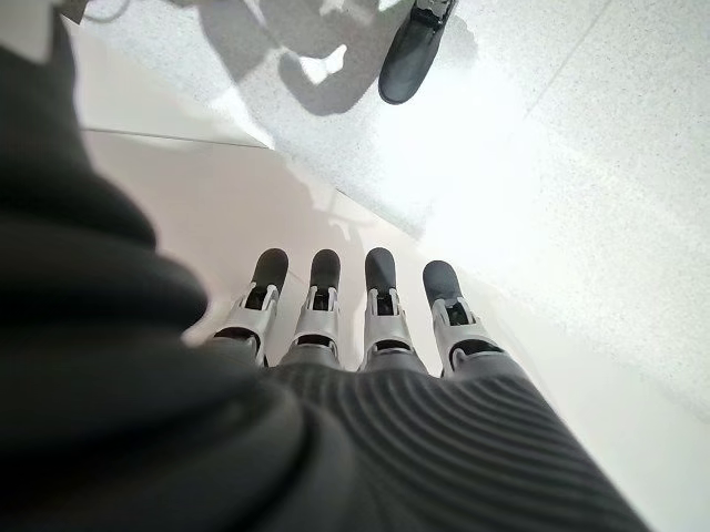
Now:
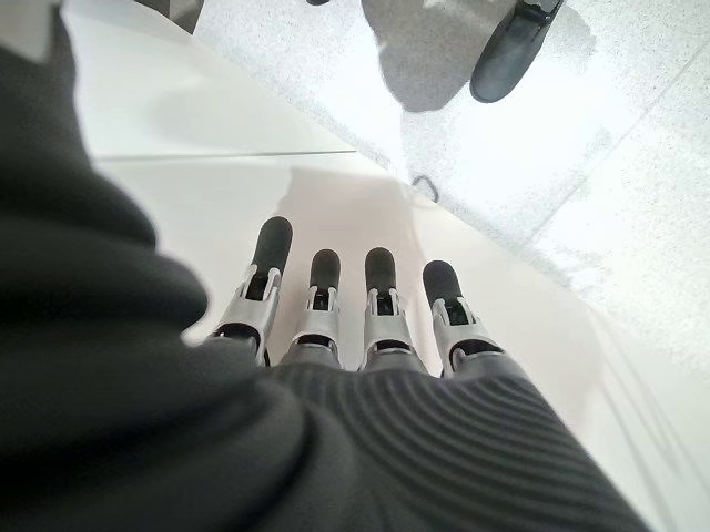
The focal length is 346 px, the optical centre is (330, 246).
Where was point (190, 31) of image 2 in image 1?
[76, 21]
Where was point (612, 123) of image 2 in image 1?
[502, 122]
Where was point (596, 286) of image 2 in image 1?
[500, 272]
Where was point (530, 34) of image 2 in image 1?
[427, 38]
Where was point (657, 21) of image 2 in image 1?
[532, 29]
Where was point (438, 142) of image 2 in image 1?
[353, 141]
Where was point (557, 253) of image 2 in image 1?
[465, 244]
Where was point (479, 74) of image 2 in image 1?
[385, 77]
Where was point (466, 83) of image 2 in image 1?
[373, 84]
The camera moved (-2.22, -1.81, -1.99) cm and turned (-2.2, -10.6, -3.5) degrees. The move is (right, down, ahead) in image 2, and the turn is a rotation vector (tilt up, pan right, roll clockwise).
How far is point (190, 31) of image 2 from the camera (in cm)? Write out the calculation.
Same point in image 1: (76, 21)
Lens distortion: too large to triangulate
Estimated depth: about 62.7 cm
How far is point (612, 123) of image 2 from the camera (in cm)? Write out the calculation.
Same point in image 1: (502, 122)
Lens distortion: too large to triangulate
Estimated depth: about 48.0 cm
